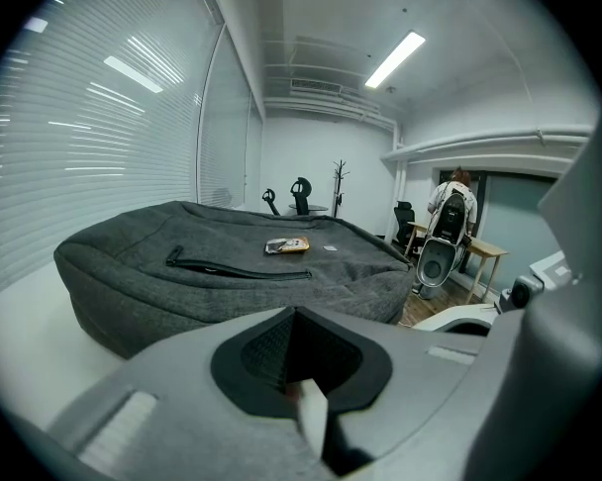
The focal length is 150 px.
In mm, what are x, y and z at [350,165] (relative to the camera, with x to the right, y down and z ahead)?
(1088, -1632, 2993)

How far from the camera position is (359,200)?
324.5 centimetres

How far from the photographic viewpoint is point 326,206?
10.531 ft

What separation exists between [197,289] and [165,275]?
0.04m

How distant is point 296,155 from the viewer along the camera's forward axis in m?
2.82

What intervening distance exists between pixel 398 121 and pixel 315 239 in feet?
13.57

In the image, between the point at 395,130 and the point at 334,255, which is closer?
the point at 334,255

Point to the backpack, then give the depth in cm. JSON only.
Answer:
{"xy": [226, 271], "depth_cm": 14.9}

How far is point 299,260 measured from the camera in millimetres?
220

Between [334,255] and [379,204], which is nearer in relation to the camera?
[334,255]

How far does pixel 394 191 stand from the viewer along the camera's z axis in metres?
3.13

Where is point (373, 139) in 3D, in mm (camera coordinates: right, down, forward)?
(1696, -2308, 2844)

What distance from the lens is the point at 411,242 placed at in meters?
2.27

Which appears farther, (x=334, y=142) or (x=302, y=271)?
(x=334, y=142)

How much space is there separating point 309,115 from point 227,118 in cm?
240.7

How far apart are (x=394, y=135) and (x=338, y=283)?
3.88 m

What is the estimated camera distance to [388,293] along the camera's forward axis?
13.3 centimetres

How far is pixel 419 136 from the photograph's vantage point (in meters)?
2.20
